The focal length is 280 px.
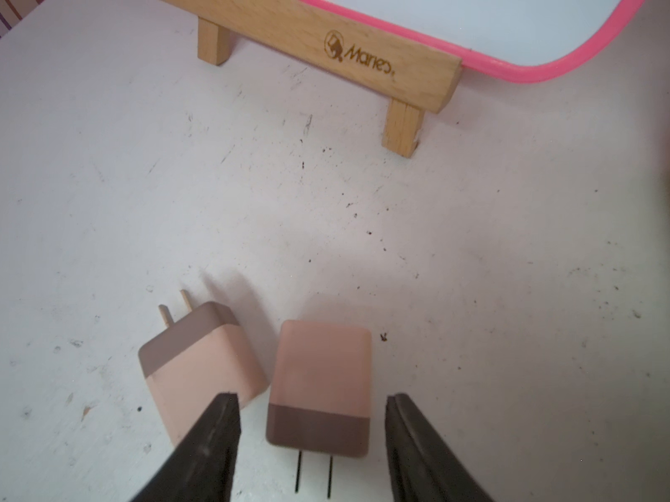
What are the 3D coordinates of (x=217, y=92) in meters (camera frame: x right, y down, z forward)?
(-0.084, -0.106, 0.196)

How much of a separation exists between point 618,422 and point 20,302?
0.309 metres

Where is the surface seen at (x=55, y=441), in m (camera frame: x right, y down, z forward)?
(-0.139, 0.089, 0.132)

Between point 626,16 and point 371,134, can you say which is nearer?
point 626,16

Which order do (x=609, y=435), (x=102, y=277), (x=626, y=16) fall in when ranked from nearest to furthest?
(x=626, y=16), (x=609, y=435), (x=102, y=277)

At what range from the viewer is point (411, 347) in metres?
0.138

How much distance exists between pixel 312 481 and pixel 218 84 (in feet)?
0.761

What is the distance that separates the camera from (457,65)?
0.113 meters

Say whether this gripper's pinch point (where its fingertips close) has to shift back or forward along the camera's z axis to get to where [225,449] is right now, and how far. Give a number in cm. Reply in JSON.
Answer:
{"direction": "back", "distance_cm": 2.2}

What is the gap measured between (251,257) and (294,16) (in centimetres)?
11.2

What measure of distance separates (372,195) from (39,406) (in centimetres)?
20.6

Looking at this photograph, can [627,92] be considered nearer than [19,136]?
Yes

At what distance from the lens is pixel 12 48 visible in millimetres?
230

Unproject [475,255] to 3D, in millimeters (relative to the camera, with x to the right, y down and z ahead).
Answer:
(72, 2, 150)

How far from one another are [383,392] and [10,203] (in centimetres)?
26.4

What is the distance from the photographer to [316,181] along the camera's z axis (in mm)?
168

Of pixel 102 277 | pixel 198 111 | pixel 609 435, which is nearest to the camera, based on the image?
pixel 609 435

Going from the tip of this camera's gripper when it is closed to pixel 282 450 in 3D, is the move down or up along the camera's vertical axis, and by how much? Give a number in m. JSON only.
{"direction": "down", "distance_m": 0.035}

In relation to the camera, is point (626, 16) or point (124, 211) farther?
point (124, 211)

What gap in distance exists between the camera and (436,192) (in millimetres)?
162

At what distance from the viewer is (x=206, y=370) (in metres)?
0.120

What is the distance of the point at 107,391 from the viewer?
138mm

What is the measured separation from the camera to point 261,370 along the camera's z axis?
0.134 metres

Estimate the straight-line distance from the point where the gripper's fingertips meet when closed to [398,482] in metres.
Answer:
0.029

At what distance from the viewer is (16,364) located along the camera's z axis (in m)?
0.144

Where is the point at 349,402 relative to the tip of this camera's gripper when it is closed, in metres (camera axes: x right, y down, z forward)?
(0.010, 0.005, 0.016)

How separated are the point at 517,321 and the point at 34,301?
0.264 m
